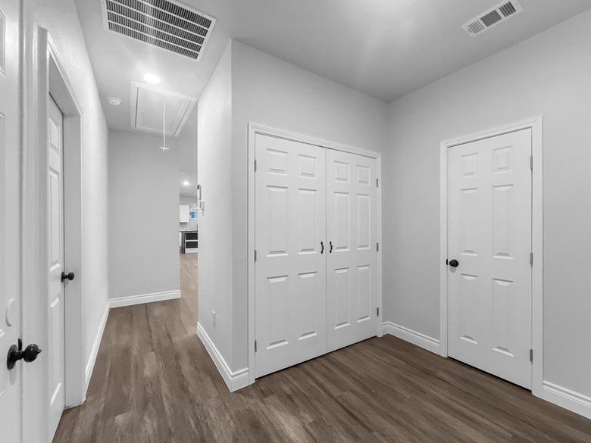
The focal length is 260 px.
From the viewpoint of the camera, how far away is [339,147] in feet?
9.05

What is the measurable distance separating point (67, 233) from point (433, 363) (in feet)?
10.8

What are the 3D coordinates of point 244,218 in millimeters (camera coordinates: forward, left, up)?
(2187, 427, 25)

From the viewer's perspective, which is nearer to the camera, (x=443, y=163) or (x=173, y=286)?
(x=443, y=163)

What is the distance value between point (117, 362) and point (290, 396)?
1.71m

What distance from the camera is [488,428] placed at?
67.3 inches

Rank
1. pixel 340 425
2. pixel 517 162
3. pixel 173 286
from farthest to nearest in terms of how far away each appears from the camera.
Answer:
pixel 173 286 > pixel 517 162 > pixel 340 425

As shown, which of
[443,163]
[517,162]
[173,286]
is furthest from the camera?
[173,286]

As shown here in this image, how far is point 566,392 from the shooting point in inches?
74.6

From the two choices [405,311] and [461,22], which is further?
[405,311]

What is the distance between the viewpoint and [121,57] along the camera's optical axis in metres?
2.35

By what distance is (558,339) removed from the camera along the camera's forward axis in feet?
6.41

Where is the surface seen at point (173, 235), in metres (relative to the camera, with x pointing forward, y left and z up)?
(4.47, 2.09, -0.23)

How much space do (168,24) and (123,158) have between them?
285 centimetres

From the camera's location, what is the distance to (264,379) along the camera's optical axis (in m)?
2.24

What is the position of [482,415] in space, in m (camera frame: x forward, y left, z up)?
(1.82, -1.30, -1.36)

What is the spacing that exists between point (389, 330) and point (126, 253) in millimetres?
4010

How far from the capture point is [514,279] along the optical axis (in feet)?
7.19

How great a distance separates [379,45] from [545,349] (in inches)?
109

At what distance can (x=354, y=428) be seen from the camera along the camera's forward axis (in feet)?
5.61

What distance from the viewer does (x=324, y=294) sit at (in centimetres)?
265

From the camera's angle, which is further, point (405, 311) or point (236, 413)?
point (405, 311)

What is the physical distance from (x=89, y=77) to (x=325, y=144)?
2.23m
